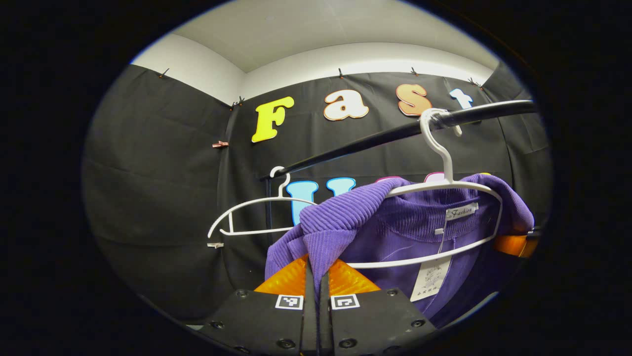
The depth of pixel <239, 120> is 100.3 cm.
Along the camera's viewing axis, pixel <258, 229> is 81.0 cm out.
The camera is separated from pixel <268, 136> by 87.3 cm.
The range from the camera to pixel <200, 96> is 77.6 cm.
The segment joining pixel <415, 196> and pixel <268, 136> has a length of 86.4 cm.
